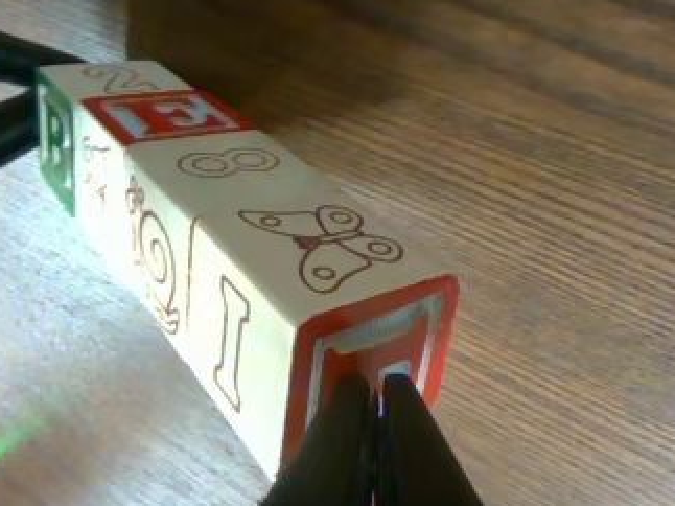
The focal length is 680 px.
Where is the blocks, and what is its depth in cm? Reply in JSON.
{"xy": [253, 254], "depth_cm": 9.8}
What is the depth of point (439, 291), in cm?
9.9
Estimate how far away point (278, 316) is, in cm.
8.8
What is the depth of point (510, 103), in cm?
13.9
